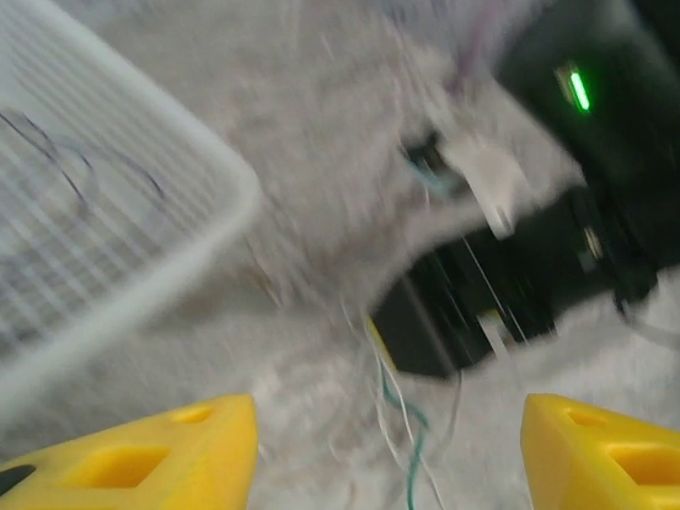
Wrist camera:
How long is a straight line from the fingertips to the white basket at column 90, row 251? ~13.4 in
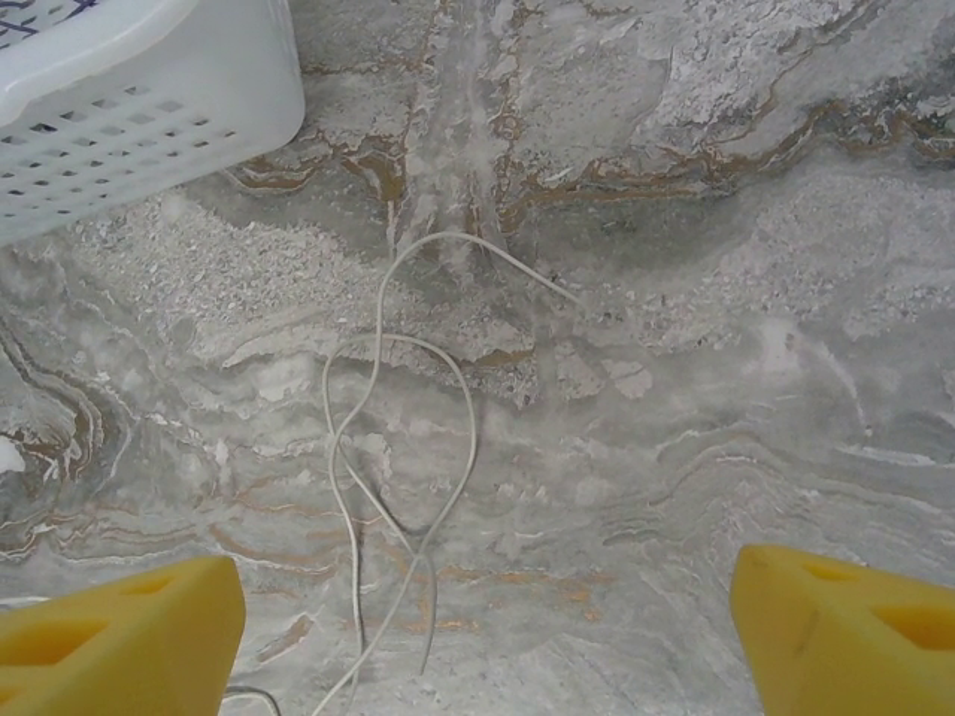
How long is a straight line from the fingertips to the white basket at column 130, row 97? ~6.2 in
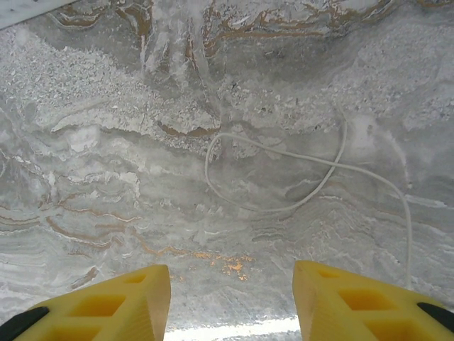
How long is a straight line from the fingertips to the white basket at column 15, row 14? ~8.4 in
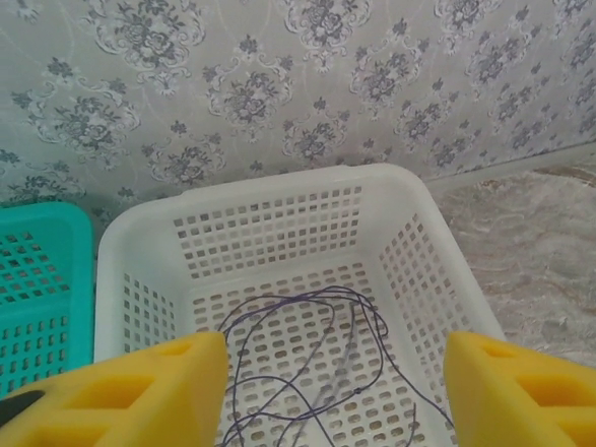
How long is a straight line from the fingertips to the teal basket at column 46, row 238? ~12.2 in
